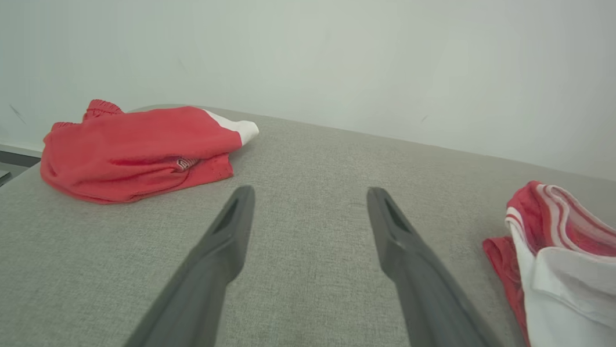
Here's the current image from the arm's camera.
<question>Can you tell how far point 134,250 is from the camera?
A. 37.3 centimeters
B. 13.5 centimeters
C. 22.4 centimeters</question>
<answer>C. 22.4 centimeters</answer>
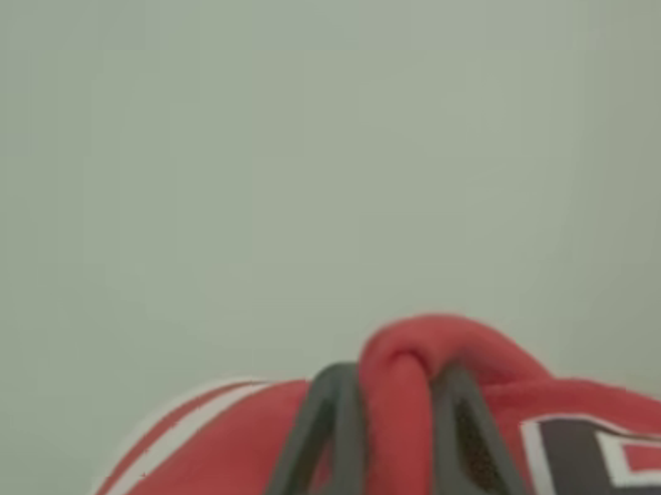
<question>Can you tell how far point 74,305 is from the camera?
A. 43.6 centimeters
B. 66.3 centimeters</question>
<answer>A. 43.6 centimeters</answer>
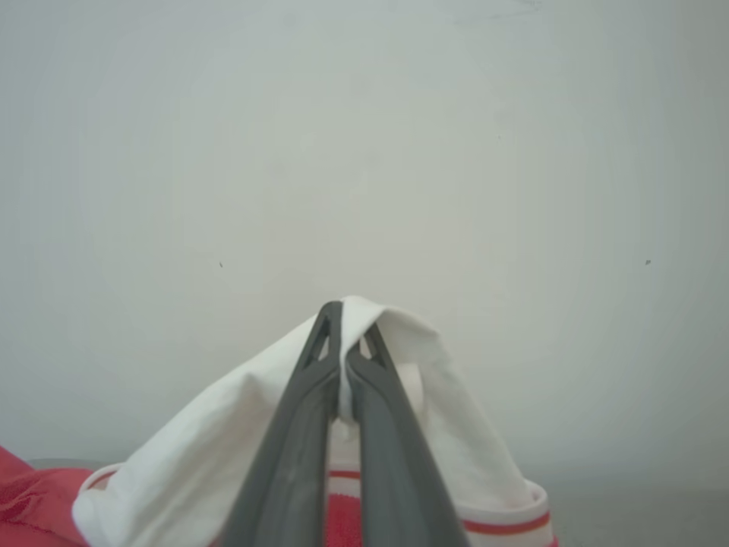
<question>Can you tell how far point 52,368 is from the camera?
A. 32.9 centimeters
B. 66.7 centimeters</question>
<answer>B. 66.7 centimeters</answer>
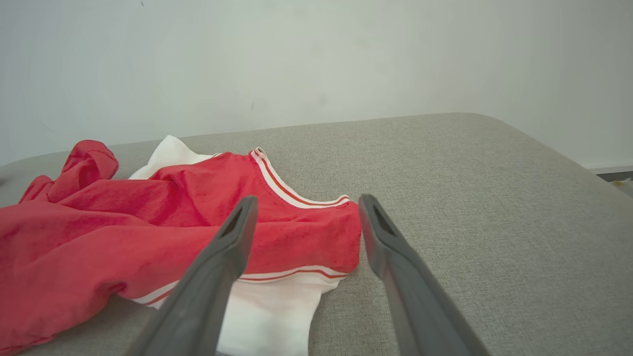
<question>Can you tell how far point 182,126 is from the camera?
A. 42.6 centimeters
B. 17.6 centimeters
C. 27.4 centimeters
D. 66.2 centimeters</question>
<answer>D. 66.2 centimeters</answer>
